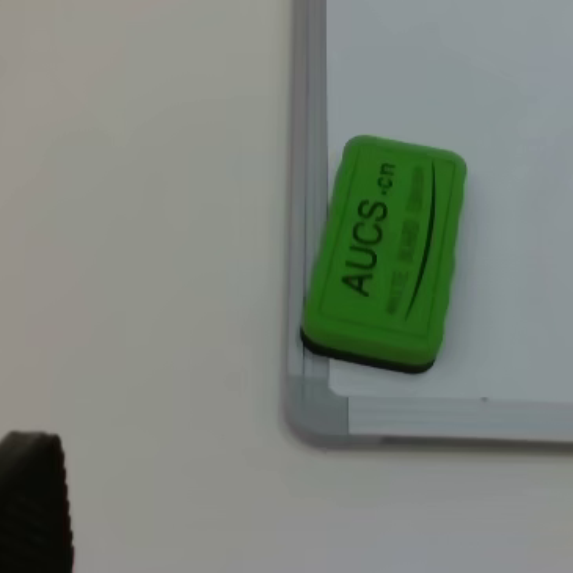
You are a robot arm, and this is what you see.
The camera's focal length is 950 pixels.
Input: I'd like the distance from the camera to the eraser. (in centimeters) No need to be exact.
Output: 41
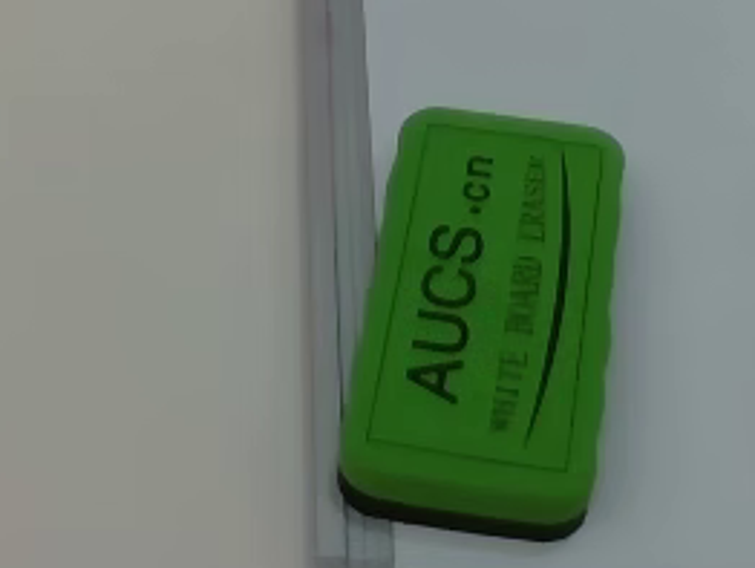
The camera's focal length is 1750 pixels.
Input: I'd like the distance from the camera to the eraser. (in centimeters) No need to be exact.
Output: 41
